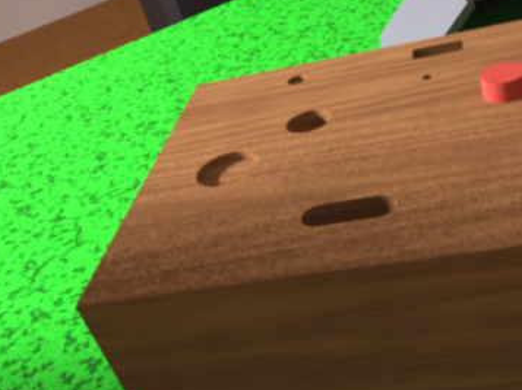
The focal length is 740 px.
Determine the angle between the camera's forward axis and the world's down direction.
Approx. 60°
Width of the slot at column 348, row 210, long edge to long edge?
Approx. 12 millimetres
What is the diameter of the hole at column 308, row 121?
Approx. 18 millimetres
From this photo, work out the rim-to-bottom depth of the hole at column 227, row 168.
Approx. 4 millimetres
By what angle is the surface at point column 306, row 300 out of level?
Approx. 90°
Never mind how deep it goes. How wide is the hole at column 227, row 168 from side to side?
Approx. 24 millimetres
